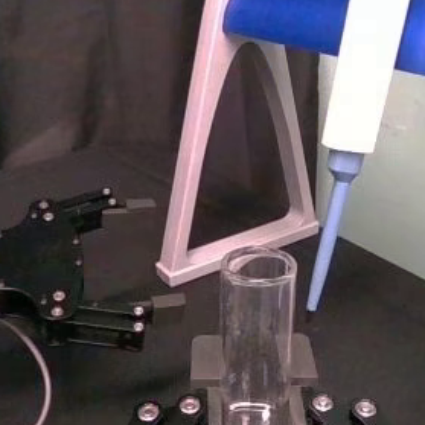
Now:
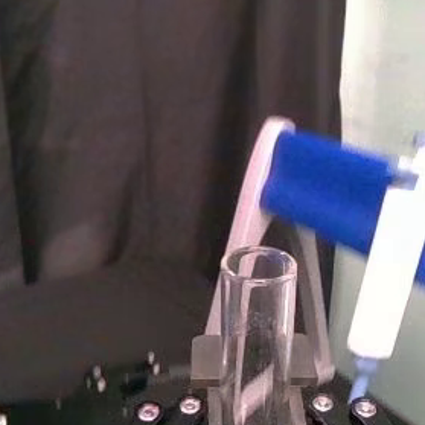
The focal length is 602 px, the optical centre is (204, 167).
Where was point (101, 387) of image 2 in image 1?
[48, 218]
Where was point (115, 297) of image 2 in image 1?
[84, 177]
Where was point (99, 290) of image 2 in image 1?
[68, 172]
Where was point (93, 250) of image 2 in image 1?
[60, 135]
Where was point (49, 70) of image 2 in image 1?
out of view
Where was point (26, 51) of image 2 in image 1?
out of view
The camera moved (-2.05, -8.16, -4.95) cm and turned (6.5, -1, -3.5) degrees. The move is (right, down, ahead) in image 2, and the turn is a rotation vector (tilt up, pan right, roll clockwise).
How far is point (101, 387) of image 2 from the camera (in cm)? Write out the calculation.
Same point in image 1: (48, 218)
Lens distortion: small
Without the rotation = (48, 218) rotated by (-6.5, 1, 3.5) degrees = (52, 278)
Disparity in y = 278 - 387 = -109 px
Pixels from centre = 278 - 167 = 111 px
Depth = (focal length * move down - pixels from centre * move ahead) / disparity = (602 * (-8.16) - 111 * (-4.95)) / (-109) = (-4912.32 - (-549.45)) / (-109) = -4362.87 / (-109) = 40.0 cm
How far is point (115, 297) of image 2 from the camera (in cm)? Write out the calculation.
Same point in image 1: (84, 177)
Lens distortion: small
Without the rotation = (84, 177) rotated by (-6.5, 1, 3.5) degrees = (92, 238)
Disparity in y = 238 - 297 = -59 px
Pixels from centre = 238 - 167 = 71 px
Depth = (focal length * move down - pixels from centre * move ahead) / disparity = (602 * (-8.16) - 71 * (-4.95)) / (-59) = (-4912.32 - (-351.45)) / (-59) = -4560.87 / (-59) = 77.3 cm
